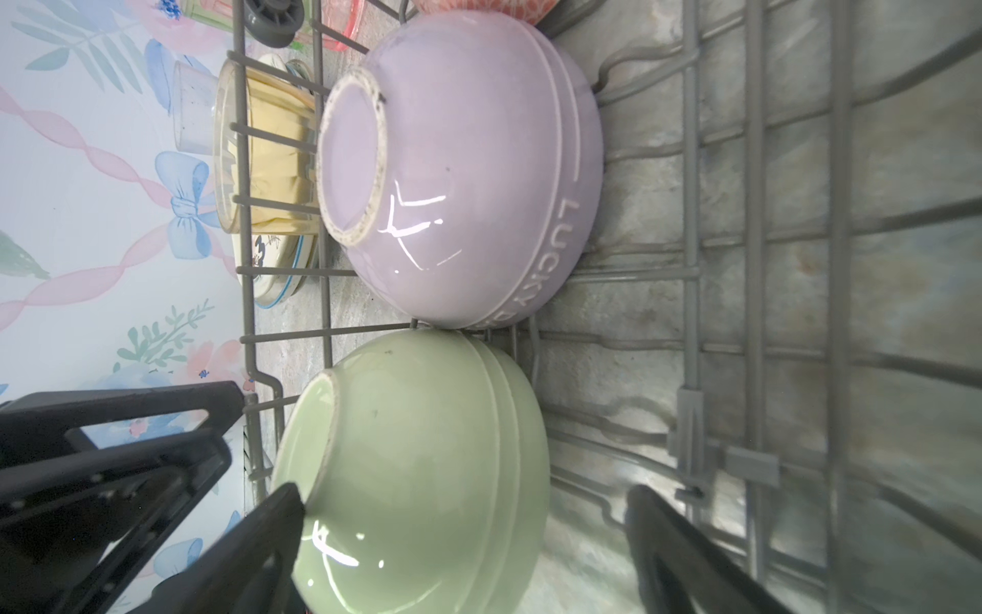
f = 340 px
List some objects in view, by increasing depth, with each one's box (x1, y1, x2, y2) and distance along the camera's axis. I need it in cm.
light purple bowl: [317, 11, 603, 328]; 9.4 cm
green bowl: [273, 330, 549, 614]; 9.8 cm
gray wire dish rack: [229, 0, 982, 612]; 10.3 cm

